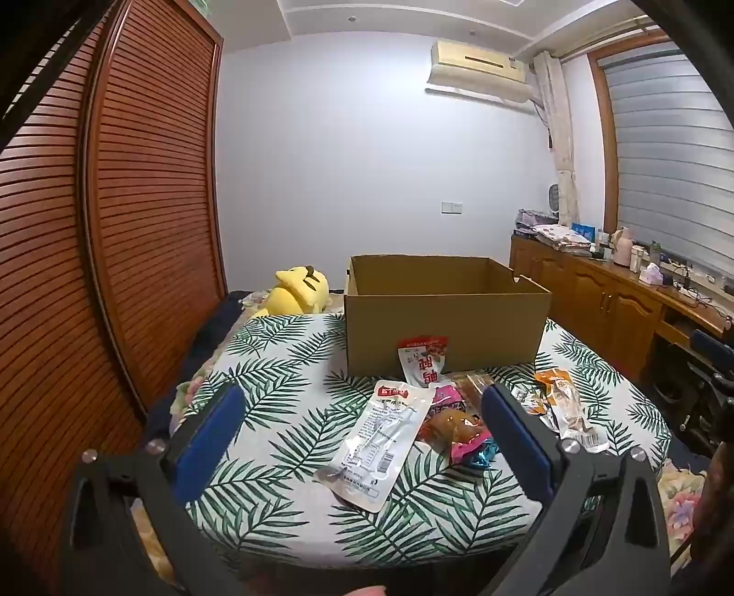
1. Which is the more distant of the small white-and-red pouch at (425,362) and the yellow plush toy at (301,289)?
I'd go with the yellow plush toy.
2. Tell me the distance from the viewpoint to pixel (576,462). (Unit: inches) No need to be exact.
I'd estimate 2 in.
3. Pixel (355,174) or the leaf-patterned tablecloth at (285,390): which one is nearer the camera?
Going with the leaf-patterned tablecloth at (285,390).
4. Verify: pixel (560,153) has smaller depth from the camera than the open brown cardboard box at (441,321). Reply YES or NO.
NO
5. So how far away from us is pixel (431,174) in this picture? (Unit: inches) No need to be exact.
That's 79 in.
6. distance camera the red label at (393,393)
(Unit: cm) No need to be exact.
33 cm, roughly.
